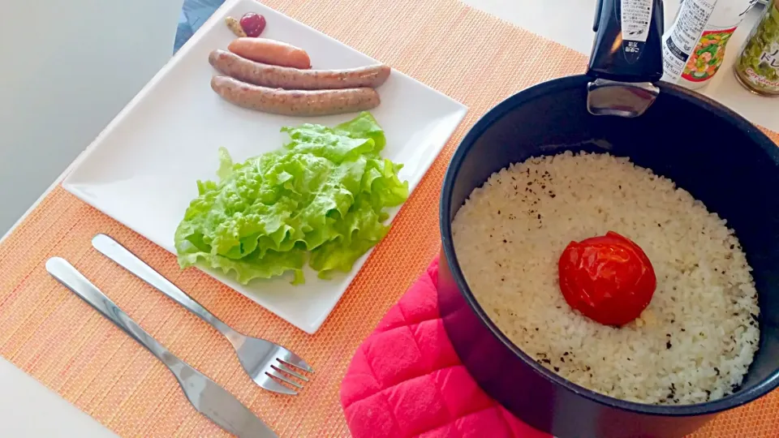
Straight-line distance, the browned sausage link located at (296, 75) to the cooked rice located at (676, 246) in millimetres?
My estimate is 292 mm.
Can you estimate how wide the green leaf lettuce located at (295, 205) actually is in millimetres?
It's about 100 mm across.
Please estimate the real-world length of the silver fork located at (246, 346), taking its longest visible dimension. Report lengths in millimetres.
157 mm or so.
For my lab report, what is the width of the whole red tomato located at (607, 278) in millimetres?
Maybe 57 mm.
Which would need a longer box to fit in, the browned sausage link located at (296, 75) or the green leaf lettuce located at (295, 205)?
Larger one: the green leaf lettuce.
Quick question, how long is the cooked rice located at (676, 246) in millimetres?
191 mm or so.
